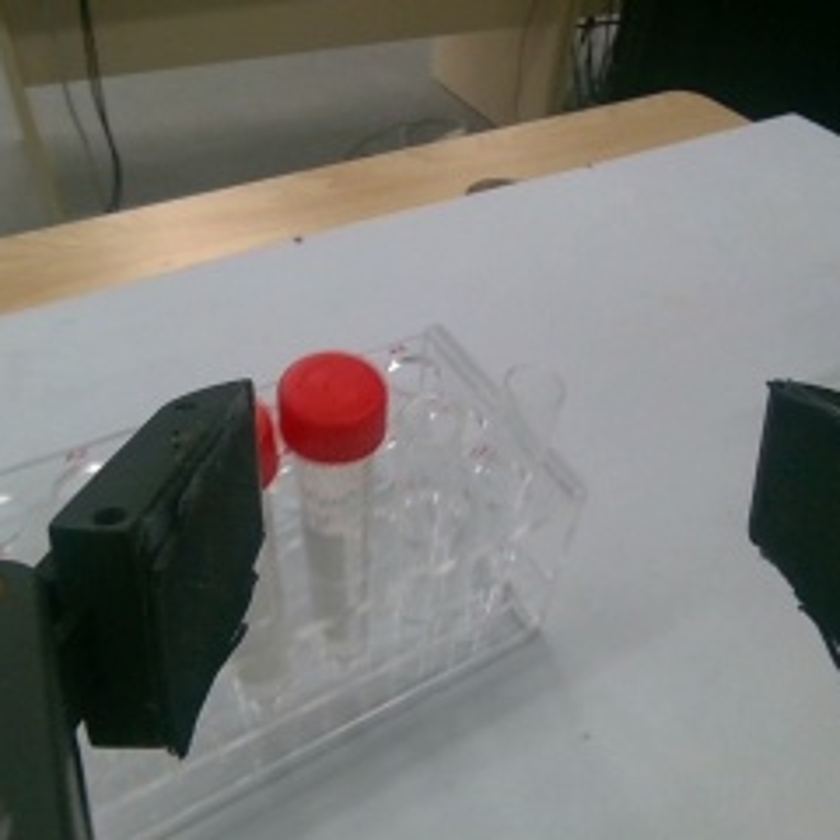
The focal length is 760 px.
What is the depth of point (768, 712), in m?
0.236
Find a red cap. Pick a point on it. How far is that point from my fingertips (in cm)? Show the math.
Where the fingertips would meet: at (497, 433), depth: about 11.2 cm
Red cap: at (330, 393), depth: about 14.2 cm
Forward = object depth - fingertip depth = 14.2 - 11.2 = 3.0 cm
Right of the fingertips: about -2.8 cm
Down from the fingertips: about -0.7 cm
Distance = sqrt(forward^2 + right^2 + down^2) = sqrt(3.0^2 + (-2.8)^2 + (-0.7)^2) = 4.2 cm
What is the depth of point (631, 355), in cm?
35.5
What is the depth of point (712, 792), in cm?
21.9
